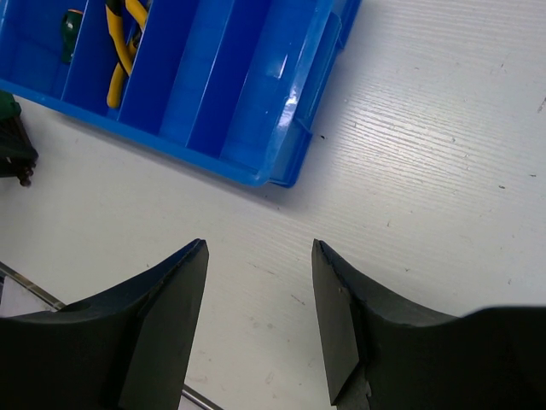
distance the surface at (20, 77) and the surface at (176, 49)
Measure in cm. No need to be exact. roughly 18 centimeters
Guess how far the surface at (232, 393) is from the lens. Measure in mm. roughly 344 millimeters
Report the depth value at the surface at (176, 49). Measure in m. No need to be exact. roughly 0.35 meters
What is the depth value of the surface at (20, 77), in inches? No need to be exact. roughly 15 inches
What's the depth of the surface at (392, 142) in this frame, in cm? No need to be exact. roughly 29 centimeters
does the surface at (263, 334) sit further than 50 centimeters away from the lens no
